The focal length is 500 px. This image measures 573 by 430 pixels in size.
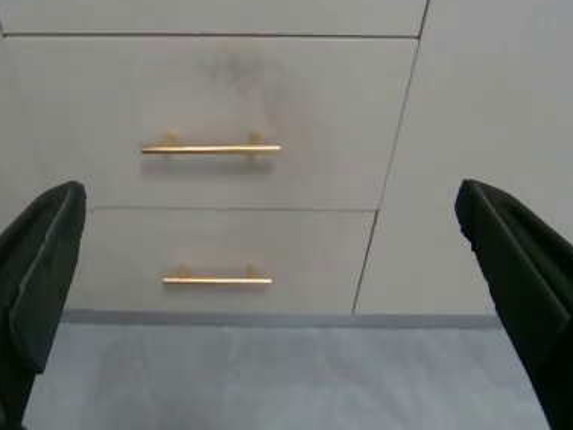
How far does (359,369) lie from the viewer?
0.801m

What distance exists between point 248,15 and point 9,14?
0.732ft

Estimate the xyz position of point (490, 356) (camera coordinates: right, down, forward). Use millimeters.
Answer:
(325, 228, 838)

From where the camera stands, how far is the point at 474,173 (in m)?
0.624

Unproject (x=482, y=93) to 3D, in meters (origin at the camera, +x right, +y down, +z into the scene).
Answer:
(0.205, -0.129, 0.542)

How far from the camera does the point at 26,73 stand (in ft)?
1.569

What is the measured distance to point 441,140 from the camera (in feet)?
1.918

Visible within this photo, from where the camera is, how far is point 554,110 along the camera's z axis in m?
0.563

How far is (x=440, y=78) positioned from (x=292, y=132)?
163 millimetres

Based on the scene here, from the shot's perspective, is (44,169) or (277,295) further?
(277,295)

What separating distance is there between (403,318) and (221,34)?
57.8 centimetres

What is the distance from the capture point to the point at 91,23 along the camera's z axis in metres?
0.451

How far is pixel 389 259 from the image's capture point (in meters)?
0.737

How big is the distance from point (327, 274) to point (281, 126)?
0.281m

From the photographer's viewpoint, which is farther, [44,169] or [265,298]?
[265,298]

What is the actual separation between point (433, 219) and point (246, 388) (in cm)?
37.8

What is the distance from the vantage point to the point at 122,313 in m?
0.811

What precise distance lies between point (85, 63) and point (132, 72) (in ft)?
0.156

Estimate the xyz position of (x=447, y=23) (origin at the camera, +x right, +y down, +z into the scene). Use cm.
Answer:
(15.1, -18.2, 48.2)

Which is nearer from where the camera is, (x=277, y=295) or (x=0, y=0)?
(x=0, y=0)

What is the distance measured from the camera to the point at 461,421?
2.557 ft
